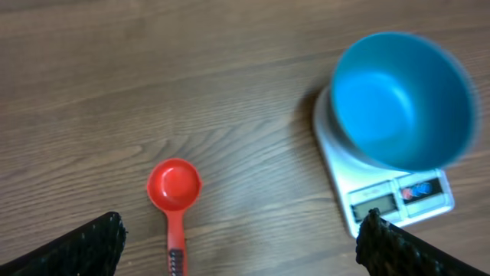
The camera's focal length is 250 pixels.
Because of the white scale at 410,195, which side of the frame is the risky lane, left or right?
a) left
b) right
b) right
One statement says the display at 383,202 is right of the image centre; another says it is left. Which should be rejected, the second or the first?
a) the first
b) the second
b) the second
Imagine wiping the image blank with a sideways stroke beginning at the left border. Does the display vanish ahead of the centre point?
a) yes
b) no
b) no
